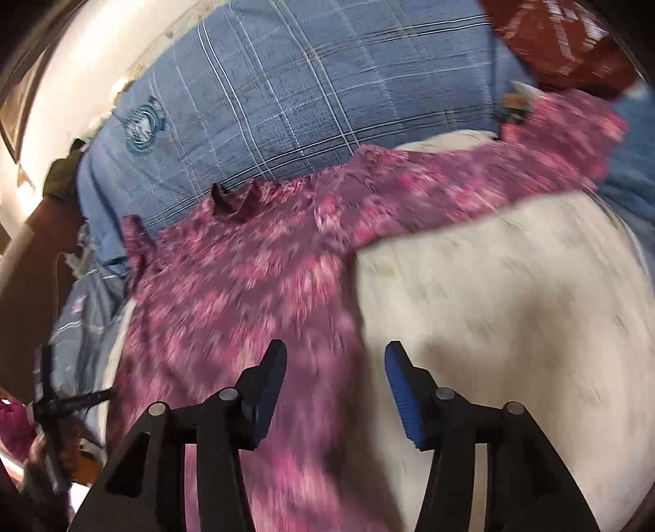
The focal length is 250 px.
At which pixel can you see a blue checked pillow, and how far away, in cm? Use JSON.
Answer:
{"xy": [307, 90], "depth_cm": 26.7}

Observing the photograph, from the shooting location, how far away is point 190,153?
35.1 cm

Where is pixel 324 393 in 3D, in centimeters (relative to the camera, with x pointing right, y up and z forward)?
(-0.5, -8.2, 16.7)

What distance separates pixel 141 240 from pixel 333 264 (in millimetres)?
558

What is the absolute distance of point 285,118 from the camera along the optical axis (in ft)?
0.97

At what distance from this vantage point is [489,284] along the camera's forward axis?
16.0cm

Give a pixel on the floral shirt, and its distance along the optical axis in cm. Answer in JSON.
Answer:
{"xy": [246, 295], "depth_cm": 25.5}

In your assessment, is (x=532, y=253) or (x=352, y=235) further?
(x=352, y=235)

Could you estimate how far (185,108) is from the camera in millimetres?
296

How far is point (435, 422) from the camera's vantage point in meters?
0.07

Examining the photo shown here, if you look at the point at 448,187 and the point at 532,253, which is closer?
the point at 532,253

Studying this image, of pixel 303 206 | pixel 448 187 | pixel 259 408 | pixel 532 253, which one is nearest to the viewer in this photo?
pixel 259 408

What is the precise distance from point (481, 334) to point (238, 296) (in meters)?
0.23

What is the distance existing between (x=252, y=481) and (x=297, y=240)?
0.24 metres

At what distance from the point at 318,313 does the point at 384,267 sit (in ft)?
0.22

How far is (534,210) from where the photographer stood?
17.1cm

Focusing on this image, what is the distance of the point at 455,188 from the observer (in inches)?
8.68

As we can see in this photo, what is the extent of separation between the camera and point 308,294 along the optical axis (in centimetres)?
21.2

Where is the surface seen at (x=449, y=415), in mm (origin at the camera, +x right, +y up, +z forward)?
(37, -43, 64)
